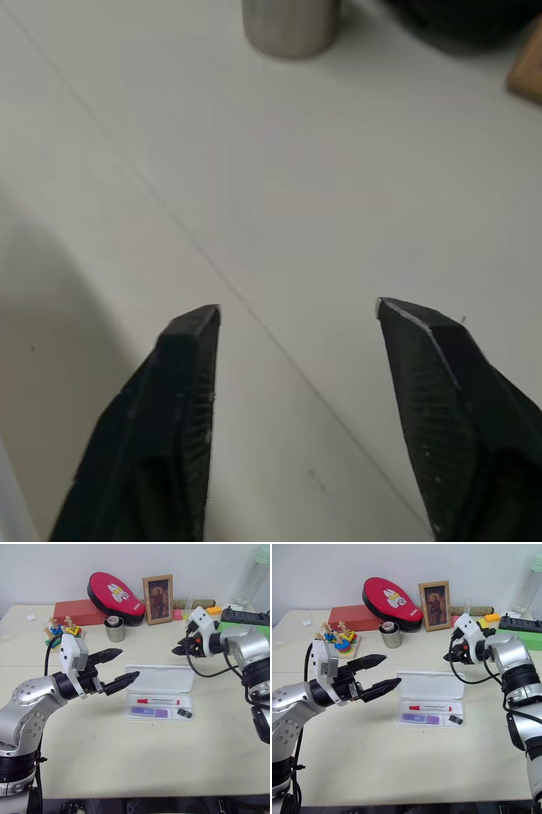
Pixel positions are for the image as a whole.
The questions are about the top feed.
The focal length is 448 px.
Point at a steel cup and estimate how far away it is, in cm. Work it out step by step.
Location: (290, 24)
Edge pixels: (244, 30), (338, 30)
Span in the image = 338 - 244 = 94 px
Actual span: about 6.8 cm
Depth = focal length * actual span / span in the image = 448 * 6.8 / 94 = 32.4 cm
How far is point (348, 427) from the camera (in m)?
0.196
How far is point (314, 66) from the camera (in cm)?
31.7
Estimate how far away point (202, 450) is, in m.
0.072
